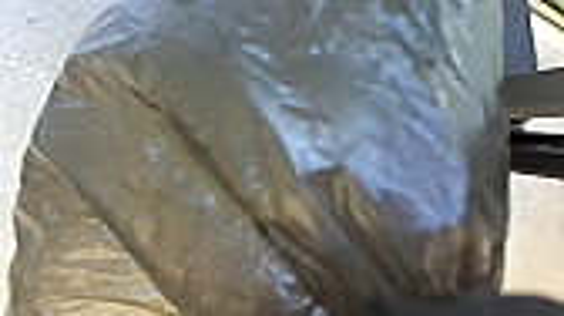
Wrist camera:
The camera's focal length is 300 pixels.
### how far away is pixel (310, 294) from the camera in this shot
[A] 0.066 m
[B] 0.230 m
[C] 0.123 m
C

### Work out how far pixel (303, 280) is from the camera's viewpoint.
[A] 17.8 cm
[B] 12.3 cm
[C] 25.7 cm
B

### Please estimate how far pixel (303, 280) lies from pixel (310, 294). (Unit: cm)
0.6 cm

